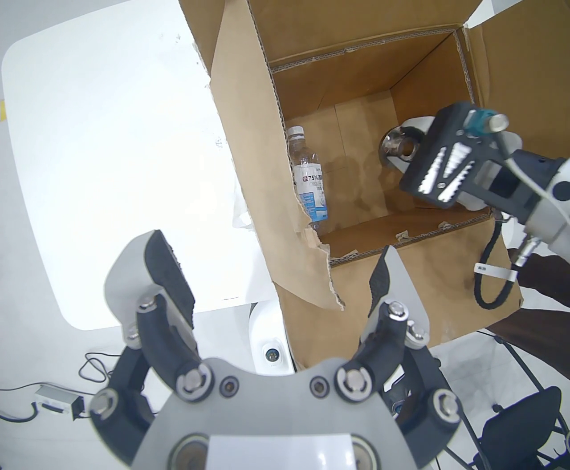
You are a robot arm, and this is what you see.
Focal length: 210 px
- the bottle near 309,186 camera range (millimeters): 335
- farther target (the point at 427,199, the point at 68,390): point at 68,390
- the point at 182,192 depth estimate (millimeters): 392
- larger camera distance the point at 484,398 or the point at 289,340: point at 484,398
